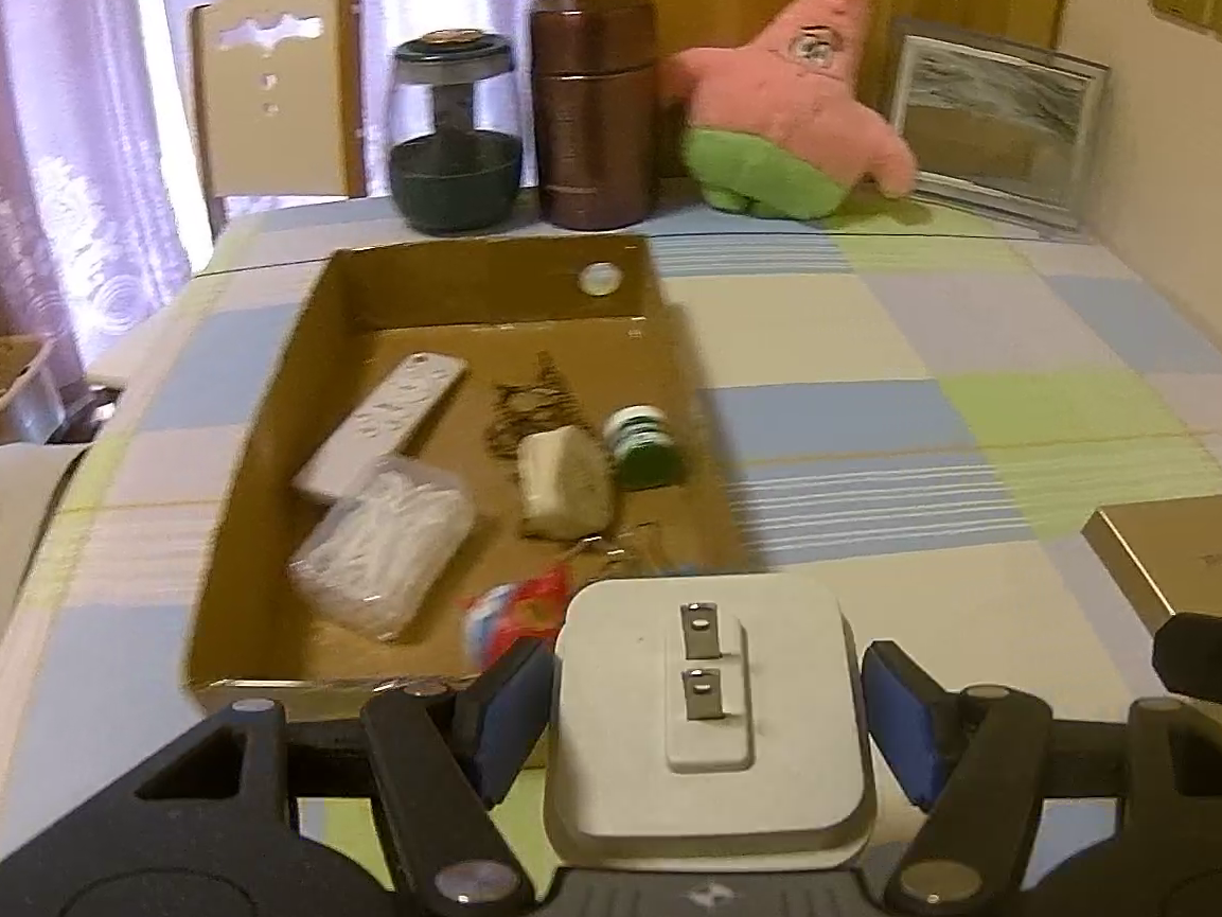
Q1. If rows were numbered upward starting from the bottom edge, which of the brown canister or the white plug adapter would be in a higher-numbered row?
A1. the brown canister

Q2. After turning the printed photo 360 degrees, which side of the brown canister is the white remote on, right or left?
A2. left

Q3. Between the white remote and the brown canister, which has the larger pixel column number, counting from the image's left edge: the brown canister or the white remote?
A3. the brown canister

Q4. If the brown canister were picked up and set down right beside the white plug adapter, would it have moved mostly toward the camera or away from the camera?
A4. toward the camera

Q5. Scrolling through this picture from its upper end, which of the white plug adapter or the white remote do you come across first?
A5. the white remote

